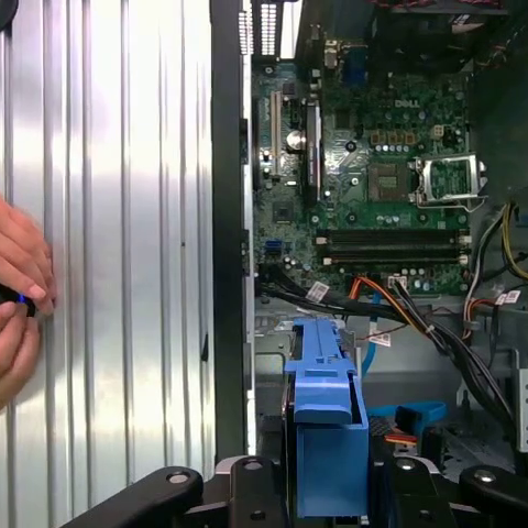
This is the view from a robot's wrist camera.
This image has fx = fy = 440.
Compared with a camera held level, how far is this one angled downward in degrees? 88
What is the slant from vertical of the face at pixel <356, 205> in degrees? 89
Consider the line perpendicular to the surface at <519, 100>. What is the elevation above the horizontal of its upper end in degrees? 2
